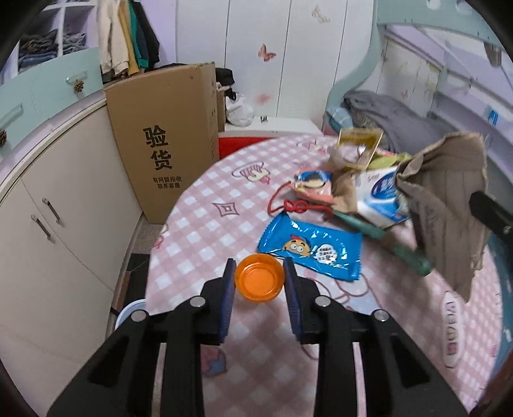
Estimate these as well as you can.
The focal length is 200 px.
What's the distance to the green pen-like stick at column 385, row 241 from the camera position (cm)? 18.3 centimeters.
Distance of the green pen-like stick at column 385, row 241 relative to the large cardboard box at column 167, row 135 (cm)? 81.9 centimeters.
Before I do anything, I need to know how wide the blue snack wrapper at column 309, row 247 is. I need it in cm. 4.2 centimeters.
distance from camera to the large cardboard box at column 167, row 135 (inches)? 27.9 inches.
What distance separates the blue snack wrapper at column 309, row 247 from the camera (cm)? 17.5 centimeters.
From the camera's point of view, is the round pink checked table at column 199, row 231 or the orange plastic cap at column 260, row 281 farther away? The round pink checked table.
